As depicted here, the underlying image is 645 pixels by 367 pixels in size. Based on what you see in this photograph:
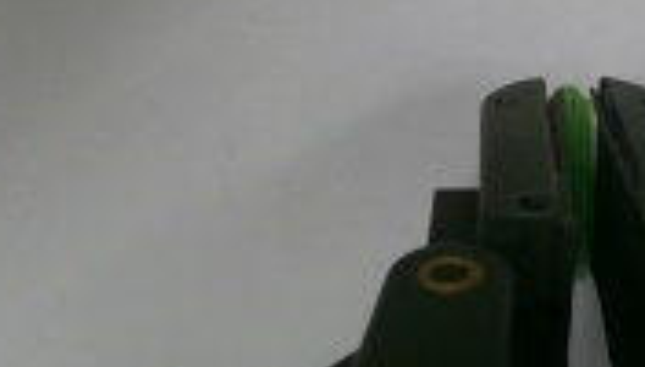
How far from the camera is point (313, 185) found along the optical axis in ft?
0.379

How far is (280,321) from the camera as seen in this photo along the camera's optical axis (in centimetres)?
11.3

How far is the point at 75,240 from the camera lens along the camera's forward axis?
0.122 metres

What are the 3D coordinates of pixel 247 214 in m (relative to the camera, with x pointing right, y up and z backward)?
(-0.010, -0.004, -0.117)

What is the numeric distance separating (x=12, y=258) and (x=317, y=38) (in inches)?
2.04

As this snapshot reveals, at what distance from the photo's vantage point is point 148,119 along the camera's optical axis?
4.82 inches

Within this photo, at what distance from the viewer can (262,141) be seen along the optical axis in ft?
0.388

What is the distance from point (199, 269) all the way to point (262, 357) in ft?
0.049

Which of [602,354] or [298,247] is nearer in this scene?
[602,354]

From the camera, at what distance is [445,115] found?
113 mm

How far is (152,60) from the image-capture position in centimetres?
12.4

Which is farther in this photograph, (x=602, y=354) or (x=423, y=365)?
(x=602, y=354)

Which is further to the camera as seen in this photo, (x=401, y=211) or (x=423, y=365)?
(x=401, y=211)

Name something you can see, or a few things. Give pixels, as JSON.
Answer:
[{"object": "small green disc", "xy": [569, 144]}]

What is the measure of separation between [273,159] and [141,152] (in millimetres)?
19

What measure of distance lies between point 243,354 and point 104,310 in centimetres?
2.0

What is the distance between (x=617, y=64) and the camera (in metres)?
0.109

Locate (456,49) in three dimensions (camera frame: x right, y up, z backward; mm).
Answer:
(20, 20, -114)
